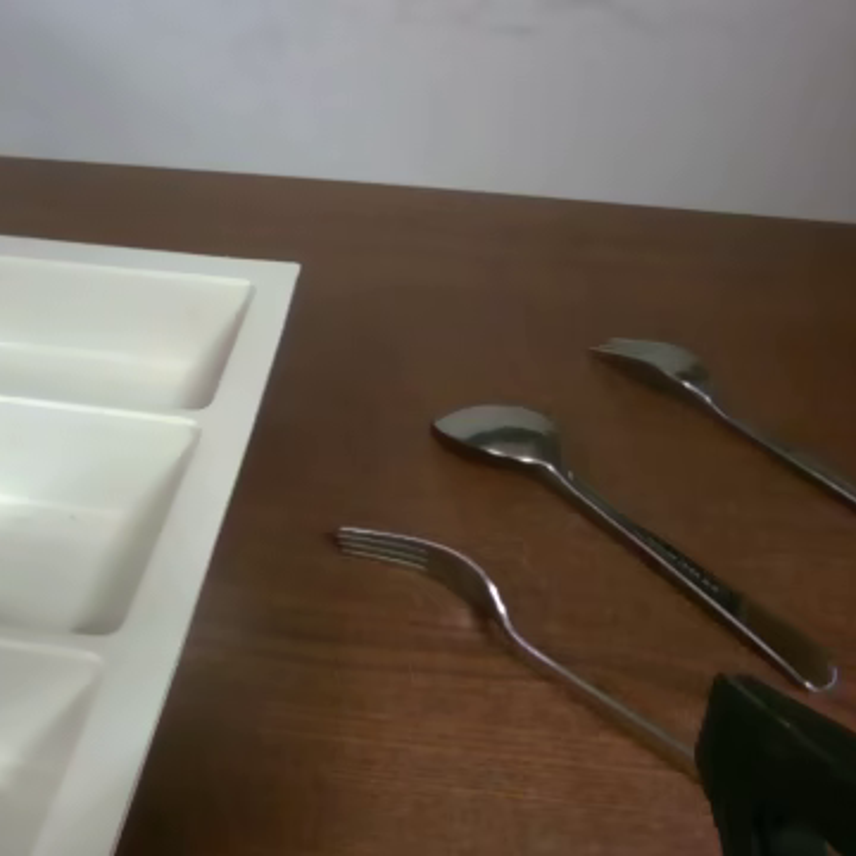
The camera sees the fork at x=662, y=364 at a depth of 40 cm.
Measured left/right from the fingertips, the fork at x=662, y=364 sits 17 cm to the right.
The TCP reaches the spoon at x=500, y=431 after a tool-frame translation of 8 cm to the right, 8 cm down and 25 cm forward.
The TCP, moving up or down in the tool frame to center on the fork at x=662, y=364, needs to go 7 cm down.
